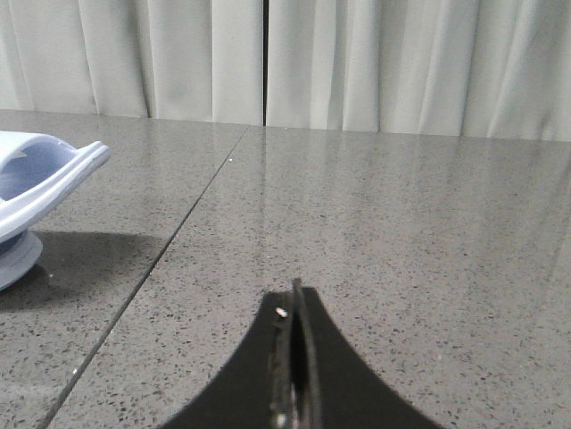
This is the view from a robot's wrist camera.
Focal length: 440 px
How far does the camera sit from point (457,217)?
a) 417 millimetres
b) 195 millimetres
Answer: a
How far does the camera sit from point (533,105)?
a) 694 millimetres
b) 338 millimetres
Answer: a
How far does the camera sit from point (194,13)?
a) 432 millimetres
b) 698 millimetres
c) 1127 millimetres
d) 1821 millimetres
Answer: b
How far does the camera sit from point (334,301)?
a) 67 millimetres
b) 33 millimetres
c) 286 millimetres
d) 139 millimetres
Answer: c
